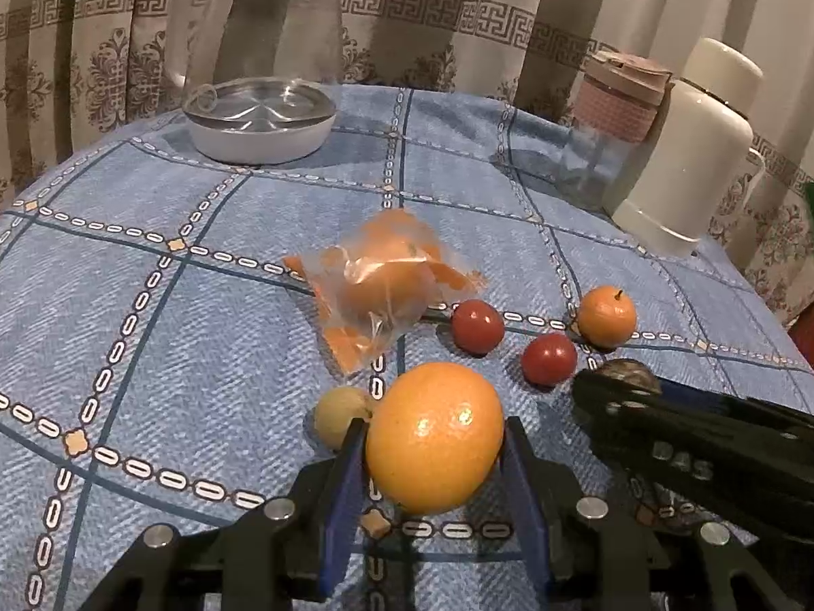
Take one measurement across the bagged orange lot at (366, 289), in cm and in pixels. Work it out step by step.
True span ≈ 7.4 cm
Endpoints: (318, 315), (447, 248)
Span in pixels = √((447 − 318)² + (315 − 248)²) = 145 px
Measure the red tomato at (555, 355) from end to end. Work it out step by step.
True span ≈ 3.0 cm
Endpoints: (523, 372), (574, 347)
Span in pixels = √((574 − 523)² + (372 − 347)²) = 57 px
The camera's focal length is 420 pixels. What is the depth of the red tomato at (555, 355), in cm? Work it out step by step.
Distance from the camera = focal length × true span / span in pixels = 420 × 3.0 / 57 = 22.1 cm
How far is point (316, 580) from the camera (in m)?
0.063
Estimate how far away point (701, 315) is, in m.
0.320
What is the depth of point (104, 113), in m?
0.354
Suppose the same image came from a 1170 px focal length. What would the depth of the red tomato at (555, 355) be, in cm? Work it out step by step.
Distance from the camera = focal length × true span / span in pixels = 1170 × 3.0 / 57 = 61.6 cm
